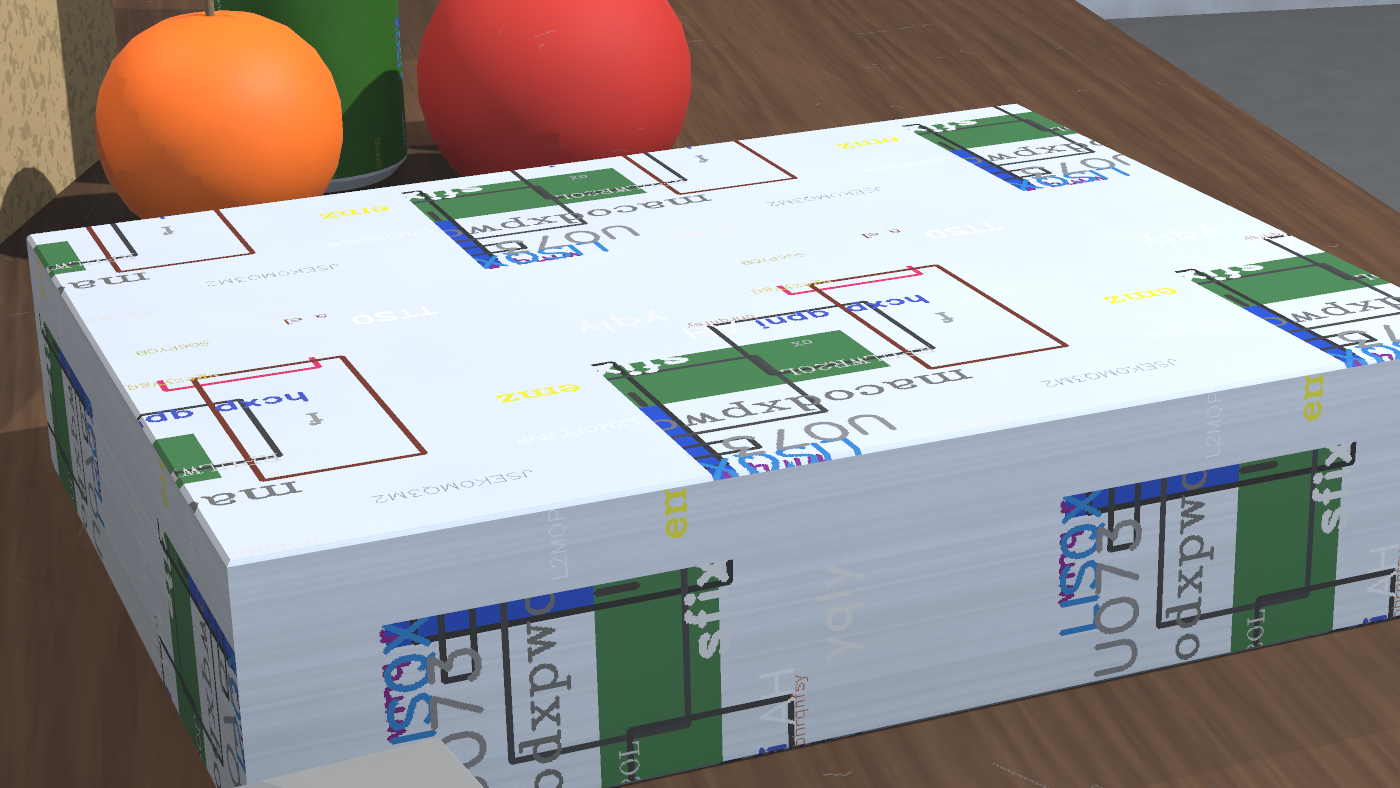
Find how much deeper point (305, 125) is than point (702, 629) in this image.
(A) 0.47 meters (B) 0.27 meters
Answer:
B
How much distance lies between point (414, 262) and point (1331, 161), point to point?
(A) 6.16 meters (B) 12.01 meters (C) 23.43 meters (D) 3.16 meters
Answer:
D
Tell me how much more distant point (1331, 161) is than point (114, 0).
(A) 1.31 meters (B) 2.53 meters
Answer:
B
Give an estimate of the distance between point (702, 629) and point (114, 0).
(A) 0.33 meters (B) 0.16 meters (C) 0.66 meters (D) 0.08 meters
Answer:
C
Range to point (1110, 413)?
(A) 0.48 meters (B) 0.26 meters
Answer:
A
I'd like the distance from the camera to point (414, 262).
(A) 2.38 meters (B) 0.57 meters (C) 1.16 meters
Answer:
B
